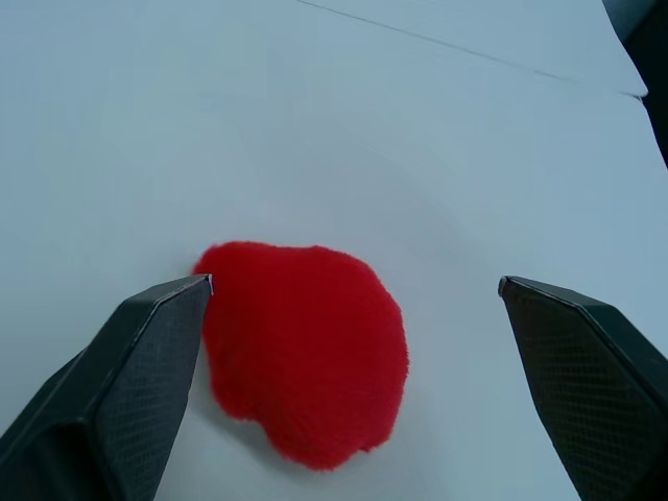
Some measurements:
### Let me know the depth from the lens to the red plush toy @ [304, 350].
About 0.112 m from the camera.

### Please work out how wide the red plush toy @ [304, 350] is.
Probably around 0.058 m.

